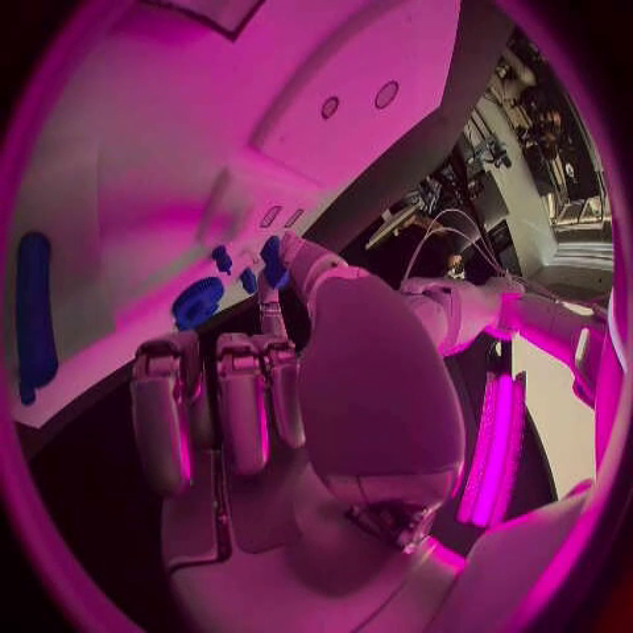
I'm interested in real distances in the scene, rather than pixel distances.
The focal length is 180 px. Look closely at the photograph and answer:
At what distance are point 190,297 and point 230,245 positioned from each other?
57 mm

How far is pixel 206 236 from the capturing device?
0.106m

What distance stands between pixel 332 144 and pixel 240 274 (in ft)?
0.548

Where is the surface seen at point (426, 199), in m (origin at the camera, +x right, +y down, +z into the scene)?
(0.901, -0.729, 1.101)

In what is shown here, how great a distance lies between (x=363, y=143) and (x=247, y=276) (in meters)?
0.179

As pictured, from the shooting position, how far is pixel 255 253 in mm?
198

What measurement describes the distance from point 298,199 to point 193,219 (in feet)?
0.308

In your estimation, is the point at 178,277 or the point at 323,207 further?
the point at 323,207

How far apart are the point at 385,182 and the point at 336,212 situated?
0.361ft

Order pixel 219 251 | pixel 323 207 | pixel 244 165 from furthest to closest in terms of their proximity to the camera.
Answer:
pixel 323 207 → pixel 219 251 → pixel 244 165

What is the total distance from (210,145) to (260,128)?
0.087 feet

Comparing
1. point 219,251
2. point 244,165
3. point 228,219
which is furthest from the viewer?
point 219,251

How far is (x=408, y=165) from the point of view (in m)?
0.248

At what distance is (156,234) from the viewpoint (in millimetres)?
75

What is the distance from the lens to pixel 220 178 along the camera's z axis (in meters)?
0.081

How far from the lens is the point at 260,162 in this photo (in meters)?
0.089

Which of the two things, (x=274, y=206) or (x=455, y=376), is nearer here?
(x=274, y=206)

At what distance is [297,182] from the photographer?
0.420 ft

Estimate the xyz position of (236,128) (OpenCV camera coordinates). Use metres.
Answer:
(-0.036, -0.073, 0.063)

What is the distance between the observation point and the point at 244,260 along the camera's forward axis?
196 mm

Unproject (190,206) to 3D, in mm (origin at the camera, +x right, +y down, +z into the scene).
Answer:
(-70, -51, 82)

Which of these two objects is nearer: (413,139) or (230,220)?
(230,220)

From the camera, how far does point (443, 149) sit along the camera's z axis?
262 millimetres
